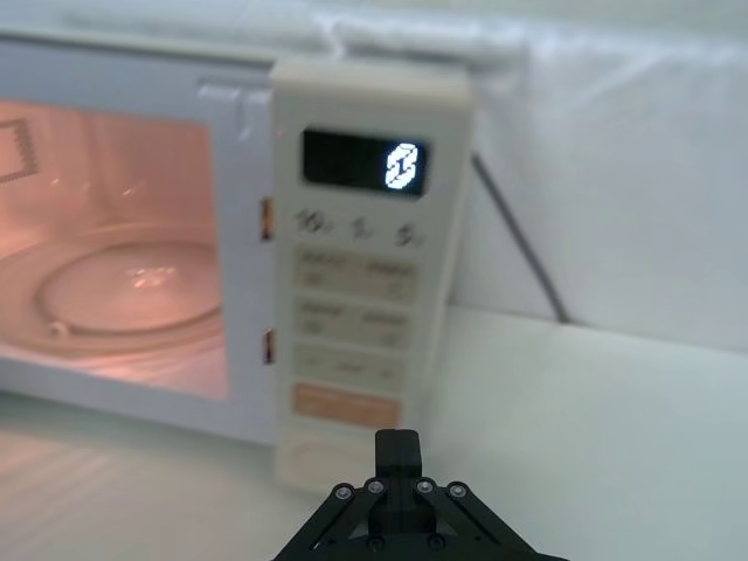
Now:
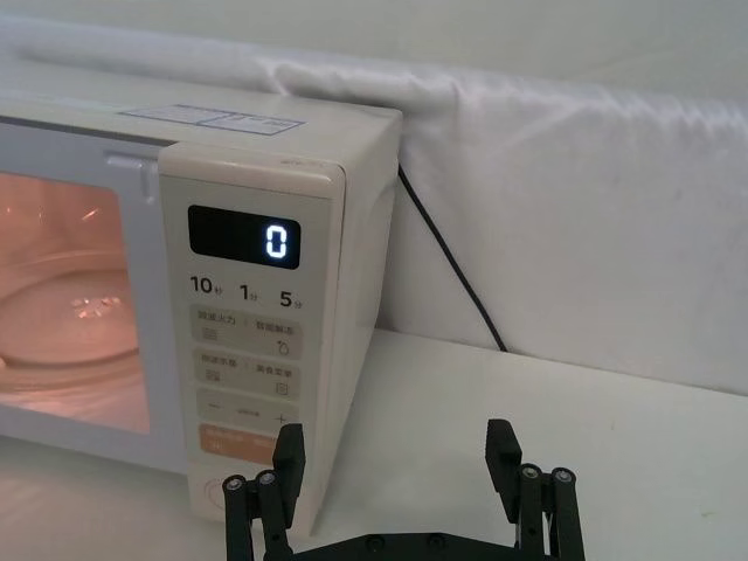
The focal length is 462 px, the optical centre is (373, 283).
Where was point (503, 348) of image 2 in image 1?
[564, 319]
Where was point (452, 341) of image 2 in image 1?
[511, 314]
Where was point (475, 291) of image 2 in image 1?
[536, 260]
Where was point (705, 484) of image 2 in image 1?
out of view
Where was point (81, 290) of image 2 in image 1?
[134, 261]
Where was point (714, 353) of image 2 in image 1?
out of view
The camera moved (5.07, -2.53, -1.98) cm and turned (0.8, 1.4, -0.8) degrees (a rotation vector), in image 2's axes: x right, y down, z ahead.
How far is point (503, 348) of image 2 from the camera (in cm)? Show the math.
Match in image 1: (564, 319)
Lens distortion: small
Corrected for the turn = (564, 319) rotated by (-0.8, -1.4, 0.8) degrees = (551, 328)
Shift in x = 551 − 503 = 48 px
Pixels from centre = 551 − 373 = 178 px
Depth = (focal length × move right − pixels from centre × move ahead) ÷ shift = (462 × 5.07 − 178 × (-1.98)) ÷ 48 = (2342.34 − (-352.44)) ÷ 48 = 2694.78 ÷ 48 = 56.1 cm
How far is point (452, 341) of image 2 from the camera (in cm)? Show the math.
Match in image 1: (511, 314)
Lens distortion: small
Corrected for the turn = (511, 314) rotated by (-0.8, -1.4, 0.8) degrees = (498, 322)
Shift in x = 498 − 452 = 46 px
Pixels from centre = 498 − 373 = 125 px
Depth = (focal length × move right − pixels from centre × move ahead) ÷ shift = (462 × 5.07 − 125 × (-1.98)) ÷ 46 = (2342.34 − (-247.5)) ÷ 46 = 2589.84 ÷ 46 = 56.3 cm
